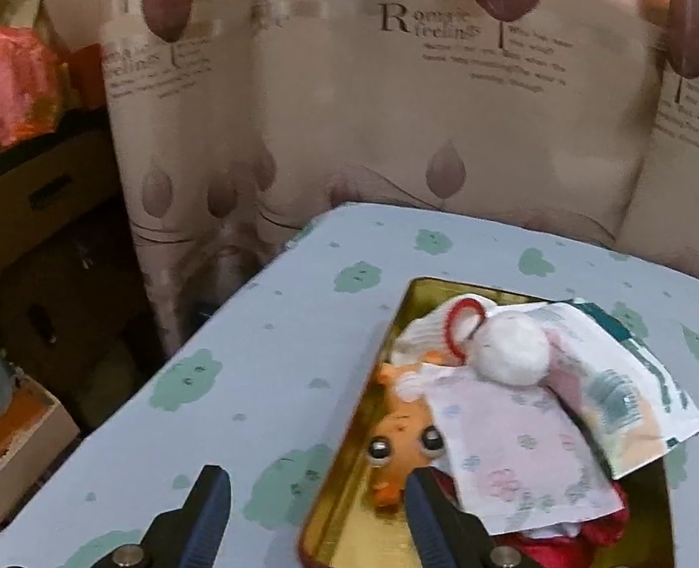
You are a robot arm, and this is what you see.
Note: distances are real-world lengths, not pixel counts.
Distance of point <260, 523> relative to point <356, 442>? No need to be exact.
Approx. 7 centimetres
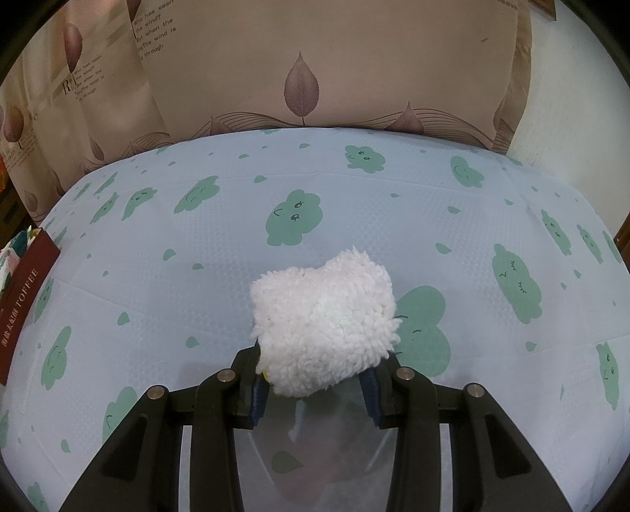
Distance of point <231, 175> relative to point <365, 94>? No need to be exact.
Approx. 20 centimetres
